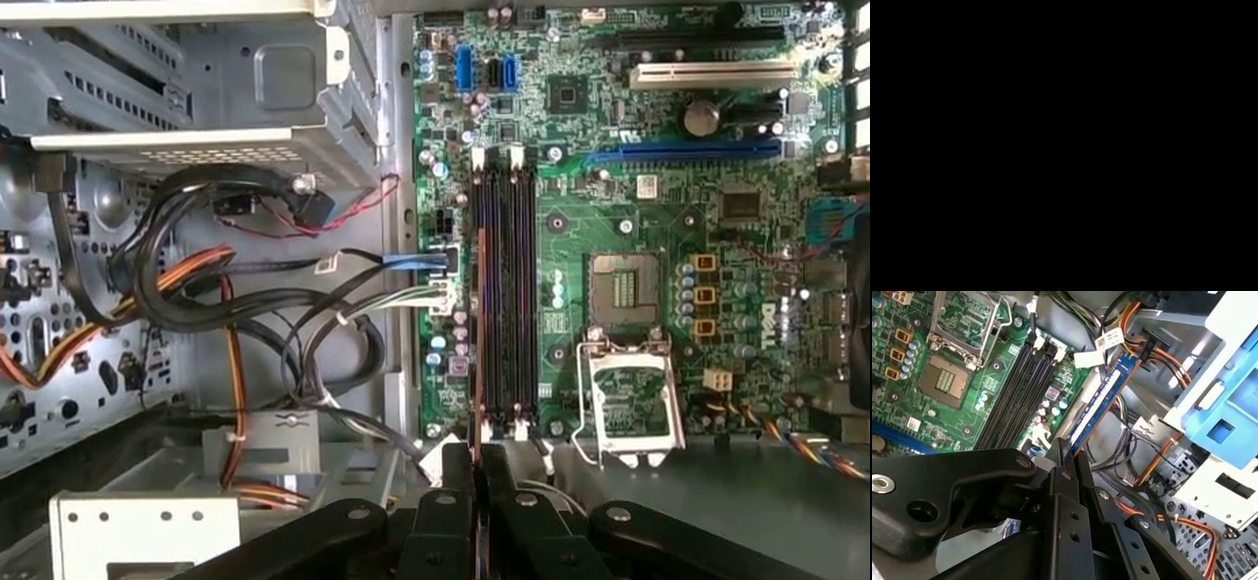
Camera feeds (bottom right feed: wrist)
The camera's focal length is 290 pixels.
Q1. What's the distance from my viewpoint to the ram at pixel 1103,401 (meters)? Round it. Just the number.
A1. 0.15

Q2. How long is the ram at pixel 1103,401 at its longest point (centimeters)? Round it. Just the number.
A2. 5

